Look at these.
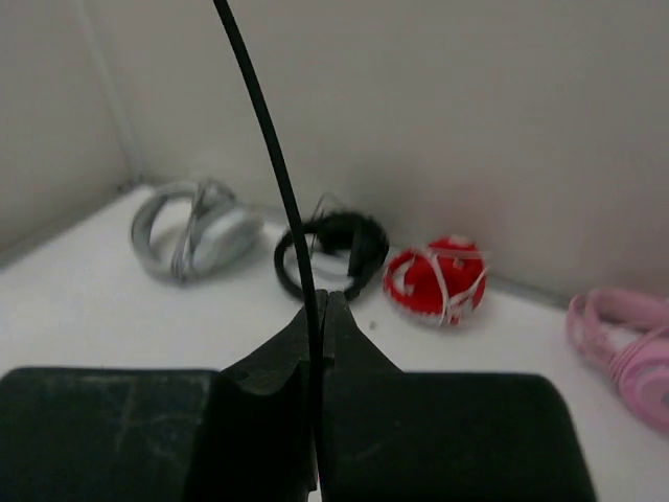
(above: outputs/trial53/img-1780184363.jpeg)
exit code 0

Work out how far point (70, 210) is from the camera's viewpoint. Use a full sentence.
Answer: Seen from the camera, point (70, 210) lies at a depth of 81.7 cm.
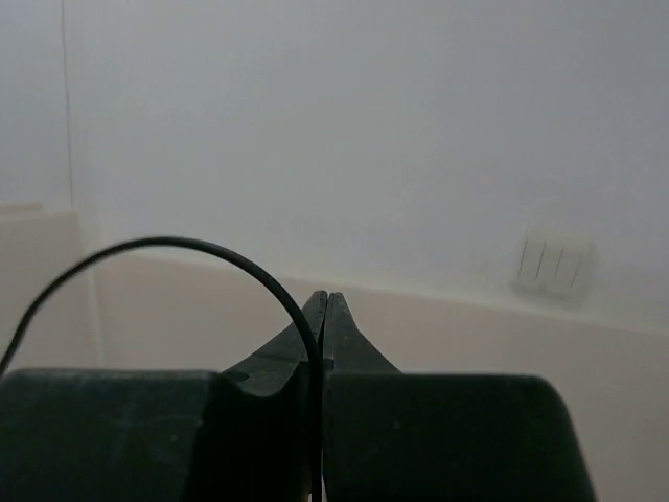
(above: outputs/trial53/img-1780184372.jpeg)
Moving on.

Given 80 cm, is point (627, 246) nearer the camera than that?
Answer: yes
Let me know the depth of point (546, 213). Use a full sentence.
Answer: Looking through the camera, point (546, 213) is about 53.4 cm away.
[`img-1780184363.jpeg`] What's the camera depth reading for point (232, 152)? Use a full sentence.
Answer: Relative to the camera, point (232, 152) sits at a depth of 77.7 cm.
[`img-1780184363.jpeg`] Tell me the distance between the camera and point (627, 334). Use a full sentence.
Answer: From the lens, point (627, 334) is about 54.8 cm away.
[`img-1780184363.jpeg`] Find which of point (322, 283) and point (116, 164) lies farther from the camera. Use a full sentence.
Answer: Of point (322, 283) and point (116, 164), the more distant from the viewpoint is point (116, 164).
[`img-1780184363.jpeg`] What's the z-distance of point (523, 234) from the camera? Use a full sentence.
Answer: The picture puts point (523, 234) at a depth of 60.9 cm.
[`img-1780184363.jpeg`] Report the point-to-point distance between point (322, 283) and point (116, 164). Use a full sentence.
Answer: A straight line from point (322, 283) to point (116, 164) would be 57.6 cm long.
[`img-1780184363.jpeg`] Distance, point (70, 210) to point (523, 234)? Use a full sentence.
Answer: Point (70, 210) and point (523, 234) sit about 84.5 cm from each other.
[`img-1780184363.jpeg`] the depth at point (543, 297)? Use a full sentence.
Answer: Measured from the camera, point (543, 297) is 62.8 cm away.
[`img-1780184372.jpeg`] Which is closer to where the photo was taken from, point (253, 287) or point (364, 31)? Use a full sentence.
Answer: In the comparison between point (253, 287) and point (364, 31), the closer to the camera is point (364, 31).
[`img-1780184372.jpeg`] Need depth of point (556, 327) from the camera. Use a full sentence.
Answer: The picture puts point (556, 327) at a depth of 55.3 cm.
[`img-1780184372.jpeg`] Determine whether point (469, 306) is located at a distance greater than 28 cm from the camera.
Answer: yes
